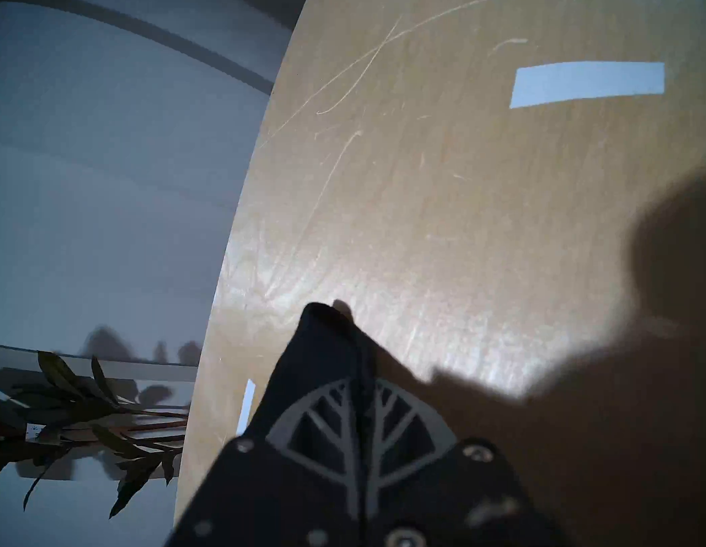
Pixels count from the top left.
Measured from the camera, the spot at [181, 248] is 145.3 centimeters away.
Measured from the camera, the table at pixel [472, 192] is 10.1 centimeters away.
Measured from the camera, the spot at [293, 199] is 19.0 centimeters away.
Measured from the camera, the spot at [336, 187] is 15.9 centimeters away.
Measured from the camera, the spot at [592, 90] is 7.7 centimeters away.
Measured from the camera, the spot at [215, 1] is 132.6 centimeters away.
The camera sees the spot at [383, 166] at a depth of 13.6 centimeters.
